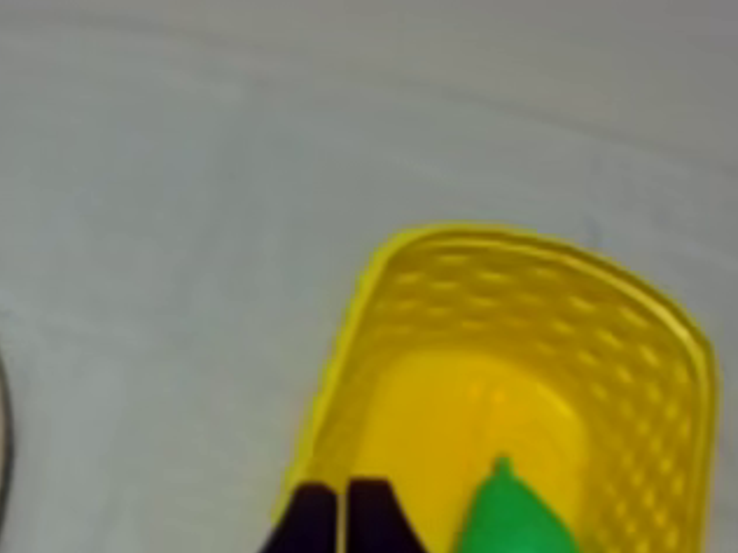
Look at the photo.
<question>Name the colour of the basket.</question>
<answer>Yellow</answer>
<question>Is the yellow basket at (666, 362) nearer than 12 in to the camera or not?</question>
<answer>no</answer>
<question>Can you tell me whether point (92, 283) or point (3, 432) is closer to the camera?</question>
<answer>point (3, 432)</answer>
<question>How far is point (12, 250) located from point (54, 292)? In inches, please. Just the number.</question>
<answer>1.6</answer>
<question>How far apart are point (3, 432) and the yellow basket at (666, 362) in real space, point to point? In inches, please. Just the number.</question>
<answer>13.2</answer>
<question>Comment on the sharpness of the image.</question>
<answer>Blurry and soft, with little fine detail</answer>
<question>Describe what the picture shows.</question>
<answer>A yellow basket with a green object inside sits on a pale, whitish-grey surface, with dark gripper fingers at the bottom edge and part of a dark curved rim at the left edge.</answer>
